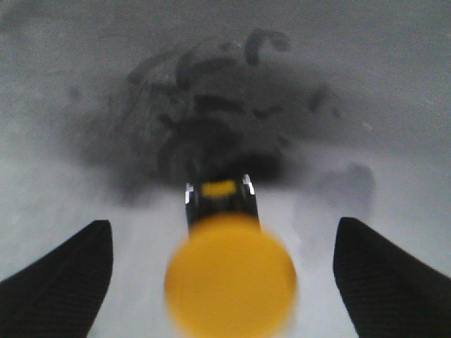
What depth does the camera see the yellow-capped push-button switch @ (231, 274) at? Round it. About 4 inches
